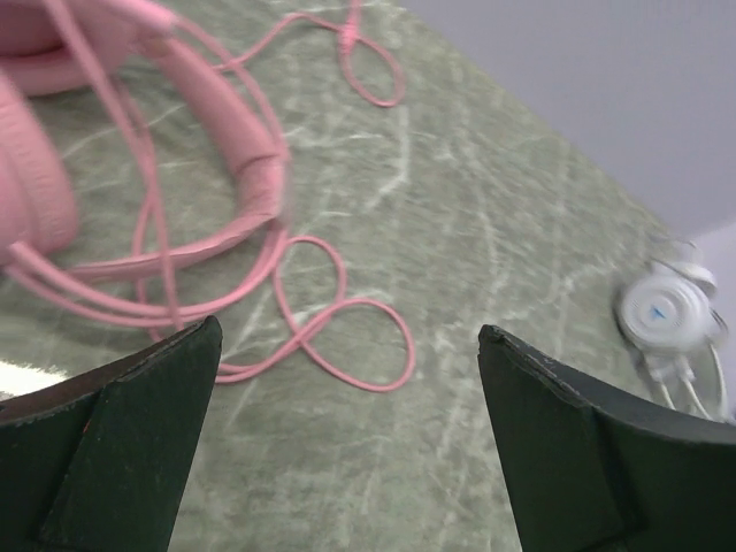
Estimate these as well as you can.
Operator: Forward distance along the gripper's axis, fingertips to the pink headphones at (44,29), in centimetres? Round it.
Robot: 15
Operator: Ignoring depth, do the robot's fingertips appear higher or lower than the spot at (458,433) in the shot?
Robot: higher
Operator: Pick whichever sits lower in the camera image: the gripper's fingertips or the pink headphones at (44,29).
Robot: the gripper's fingertips
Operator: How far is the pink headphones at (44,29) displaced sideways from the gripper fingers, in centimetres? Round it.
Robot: left 16
